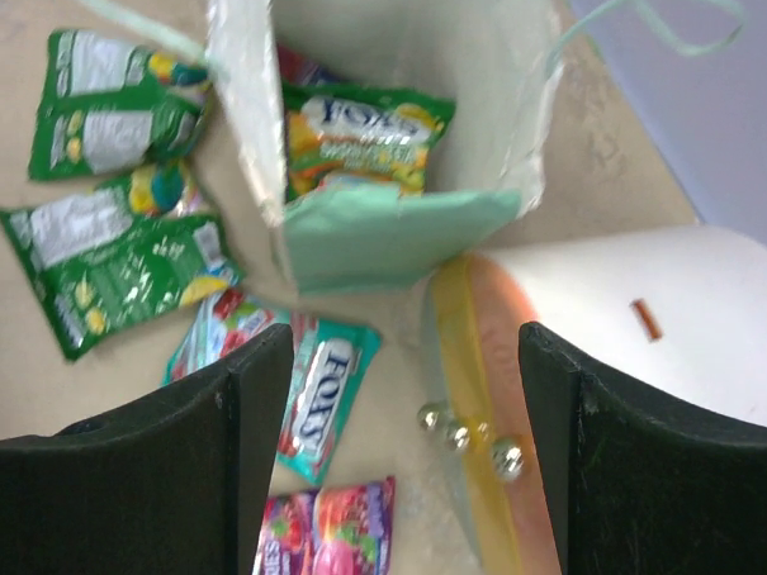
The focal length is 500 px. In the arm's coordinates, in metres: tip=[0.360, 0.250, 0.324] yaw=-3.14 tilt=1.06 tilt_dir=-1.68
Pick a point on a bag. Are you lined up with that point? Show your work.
Bag: pixel (469, 37)
Where the gripper would land if it went straight down: (341, 349)
Offset right in the image ≈ 0.071 m
Offset up in the image ≈ 0.205 m
Image right, in the arm's axes = (cos(yaw), sin(yaw)) = (cos(-3.14), sin(-3.14)) = (-1.000, -0.002)
Image up, in the arm's axes = (-sin(yaw), cos(yaw)) = (0.002, -1.000)
Move = offset right × image right + offset up × image up = 0.071 × (-1.000, -0.002) + 0.205 × (0.002, -1.000) = (-0.071, -0.205) m
New position = tip + move = (0.360, 0.250) + (-0.071, -0.205) = (0.289, 0.045) m
Distance to move = √((-0.071)² + (-0.205)²) = 0.217 m
Lined up (within 0.02 m)? 0.217 ≥ 0.02, so no
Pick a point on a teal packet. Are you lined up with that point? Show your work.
Teal packet: pixel (334, 353)
Where the gripper would land if it went straight down: (341, 349)
Offset right in the image ≈ -0.007 m
Offset up in the image ≈ -0.004 m
Image right, in the arm's axes = (cos(yaw), sin(yaw)) = (cos(-3.14), sin(-3.14)) = (-1.000, -0.002)
Image up, in the arm's axes = (-sin(yaw), cos(yaw)) = (0.002, -1.000)
Move = offset right × image right + offset up × image up = -0.007 × (-1.000, -0.002) + (-0.004) × (0.002, -1.000) = (0.007, 0.004) m
New position = tip + move = (0.360, 0.250) + (0.007, 0.004) = (0.367, 0.254) m
Distance to move = √(0.007² + 0.004²) = 0.008 m
Lined up (within 0.02 m)? 0.008 < 0.02, so yes
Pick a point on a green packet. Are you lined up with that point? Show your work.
Green packet: pixel (114, 259)
Where the gripper would land if it went straight down: (341, 349)
Offset right in the image ≈ -0.184 m
Offset up in the image ≈ 0.071 m
Image right, in the arm's axes = (cos(yaw), sin(yaw)) = (cos(-3.14), sin(-3.14)) = (-1.000, -0.002)
Image up, in the arm's axes = (-sin(yaw), cos(yaw)) = (0.002, -1.000)
Move = offset right × image right + offset up × image up = -0.184 × (-1.000, -0.002) + 0.071 × (0.002, -1.000) = (0.184, -0.071) m
New position = tip + move = (0.360, 0.250) + (0.184, -0.071) = (0.544, 0.179) m
Distance to move = √(0.184² + (-0.071)²) = 0.197 m
Lined up (within 0.02 m)? 0.197 ≥ 0.02, so no
